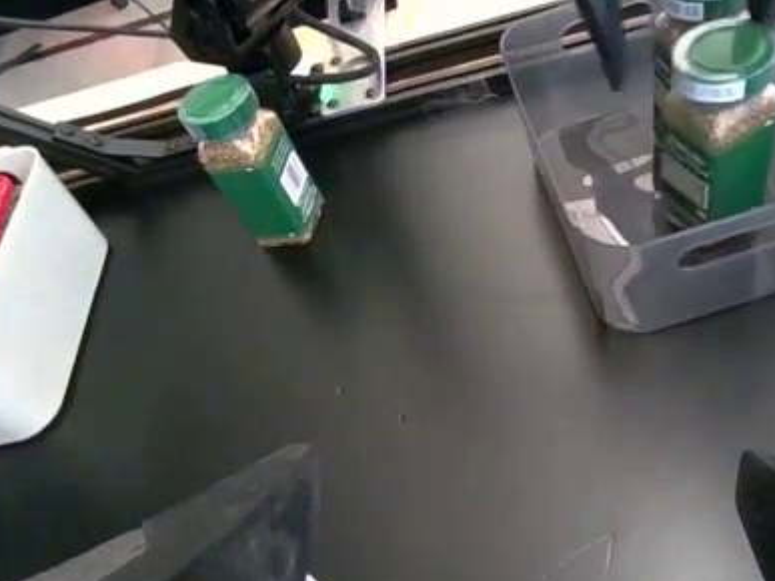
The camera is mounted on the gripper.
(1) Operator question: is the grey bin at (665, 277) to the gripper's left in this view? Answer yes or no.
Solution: no
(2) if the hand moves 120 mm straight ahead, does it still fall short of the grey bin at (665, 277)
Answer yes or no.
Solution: yes
